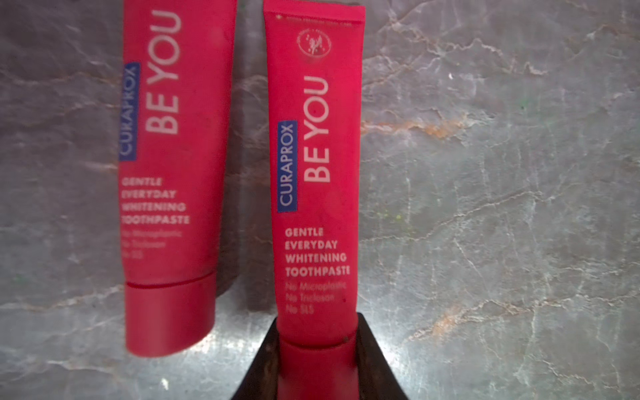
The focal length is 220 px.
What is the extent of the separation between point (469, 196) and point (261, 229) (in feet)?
0.369

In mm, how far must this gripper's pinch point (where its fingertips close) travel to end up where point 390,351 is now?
54

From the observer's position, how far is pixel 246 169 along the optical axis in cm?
10.2

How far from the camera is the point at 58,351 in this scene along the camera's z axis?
0.094 metres

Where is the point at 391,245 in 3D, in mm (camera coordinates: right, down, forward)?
(38, 23, 117)

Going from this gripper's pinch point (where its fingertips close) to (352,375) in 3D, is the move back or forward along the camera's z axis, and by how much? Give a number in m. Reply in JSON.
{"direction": "back", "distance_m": 0.019}

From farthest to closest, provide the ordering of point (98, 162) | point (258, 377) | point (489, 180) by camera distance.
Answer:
point (489, 180)
point (98, 162)
point (258, 377)

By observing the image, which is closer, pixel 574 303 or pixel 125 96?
pixel 125 96

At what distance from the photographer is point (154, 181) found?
0.247 feet

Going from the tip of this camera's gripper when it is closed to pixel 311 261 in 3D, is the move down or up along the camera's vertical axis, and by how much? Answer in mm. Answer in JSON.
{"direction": "up", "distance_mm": 31}

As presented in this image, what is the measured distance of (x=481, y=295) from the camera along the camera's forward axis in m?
0.129

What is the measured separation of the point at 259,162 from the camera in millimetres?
103

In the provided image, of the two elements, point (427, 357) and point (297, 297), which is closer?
point (297, 297)

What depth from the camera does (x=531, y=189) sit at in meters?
0.130

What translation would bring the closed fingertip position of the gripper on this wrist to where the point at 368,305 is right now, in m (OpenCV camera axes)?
(0.026, 0.002, 0.022)

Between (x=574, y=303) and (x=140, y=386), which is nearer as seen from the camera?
(x=140, y=386)

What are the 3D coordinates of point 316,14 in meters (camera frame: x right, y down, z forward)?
(-0.001, -0.066, 0.085)

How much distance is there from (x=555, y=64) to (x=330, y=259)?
0.550ft

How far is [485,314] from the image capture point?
0.130 meters

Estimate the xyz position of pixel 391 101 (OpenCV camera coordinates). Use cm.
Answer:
(3.6, -4.6, 11.2)

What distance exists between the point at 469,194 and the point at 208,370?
0.514 ft

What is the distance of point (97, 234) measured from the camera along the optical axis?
94 millimetres

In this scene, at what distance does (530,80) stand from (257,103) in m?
0.150

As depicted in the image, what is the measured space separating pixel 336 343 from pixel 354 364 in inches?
0.43

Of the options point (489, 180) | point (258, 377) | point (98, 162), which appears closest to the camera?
point (258, 377)

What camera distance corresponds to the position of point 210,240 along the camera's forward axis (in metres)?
0.084

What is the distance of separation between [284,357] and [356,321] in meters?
0.026
